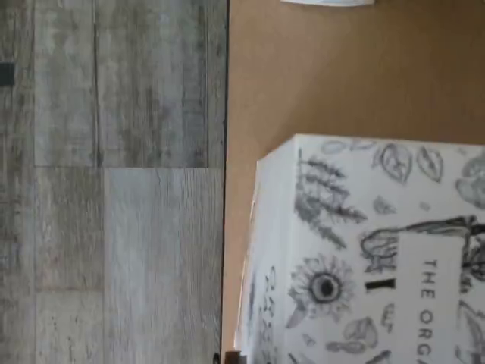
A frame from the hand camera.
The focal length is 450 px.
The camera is 28.8 cm above the table.
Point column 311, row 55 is 0.0 cm above the table.
